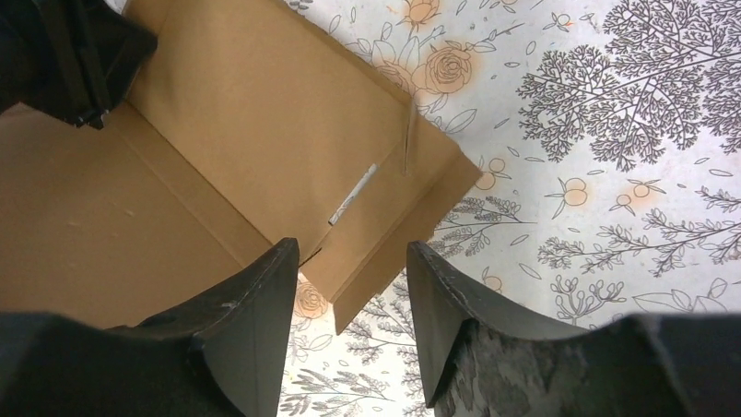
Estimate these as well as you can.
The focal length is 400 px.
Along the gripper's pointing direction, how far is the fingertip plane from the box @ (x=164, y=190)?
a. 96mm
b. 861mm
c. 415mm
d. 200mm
a
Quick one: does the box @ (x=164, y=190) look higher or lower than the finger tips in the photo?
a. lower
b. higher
b
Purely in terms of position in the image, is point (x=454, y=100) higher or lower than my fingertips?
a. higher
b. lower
a
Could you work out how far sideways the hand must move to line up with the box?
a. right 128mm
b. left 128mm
b
